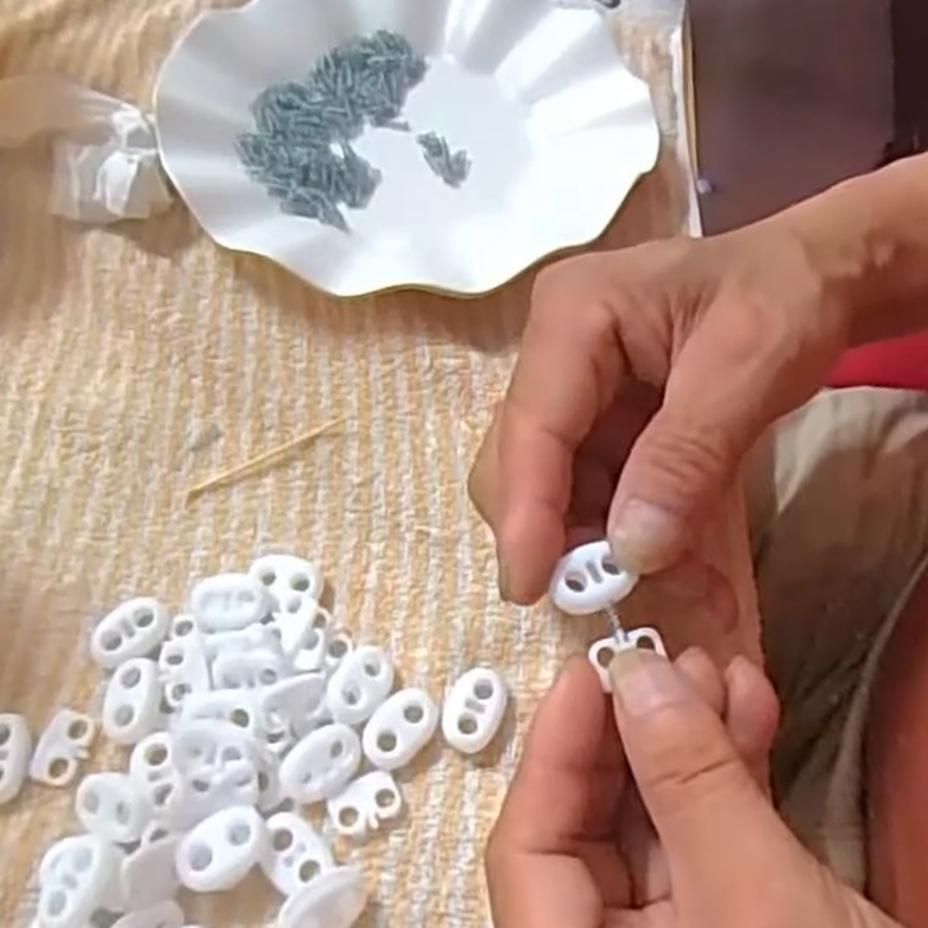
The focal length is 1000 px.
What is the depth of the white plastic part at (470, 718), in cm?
27.3
